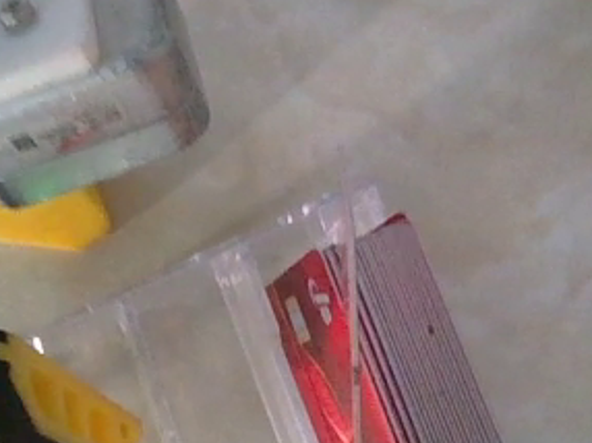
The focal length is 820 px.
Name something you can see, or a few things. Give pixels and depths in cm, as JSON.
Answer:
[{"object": "cards", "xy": [427, 363], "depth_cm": 16.1}]

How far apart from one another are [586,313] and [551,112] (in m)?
0.061

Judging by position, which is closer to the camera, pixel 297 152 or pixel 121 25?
pixel 121 25

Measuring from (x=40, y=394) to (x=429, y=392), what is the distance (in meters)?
0.079

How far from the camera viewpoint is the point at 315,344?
18.2 centimetres

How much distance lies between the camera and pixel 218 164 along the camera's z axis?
25.6 centimetres

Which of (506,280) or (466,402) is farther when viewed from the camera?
(506,280)

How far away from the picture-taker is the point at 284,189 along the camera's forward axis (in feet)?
0.826

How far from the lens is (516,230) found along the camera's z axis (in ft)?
0.787

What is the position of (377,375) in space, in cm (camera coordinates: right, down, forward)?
(1.6, 3.0, 16.0)

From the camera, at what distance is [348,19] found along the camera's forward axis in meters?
0.256

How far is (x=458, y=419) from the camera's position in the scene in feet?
0.523

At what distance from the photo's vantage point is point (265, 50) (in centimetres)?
25.8

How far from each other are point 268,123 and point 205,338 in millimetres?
69

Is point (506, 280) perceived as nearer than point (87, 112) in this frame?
No

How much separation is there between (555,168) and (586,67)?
33mm

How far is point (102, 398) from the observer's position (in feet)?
0.638

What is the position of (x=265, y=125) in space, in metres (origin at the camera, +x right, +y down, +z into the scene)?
(-0.009, -0.030, 0.255)
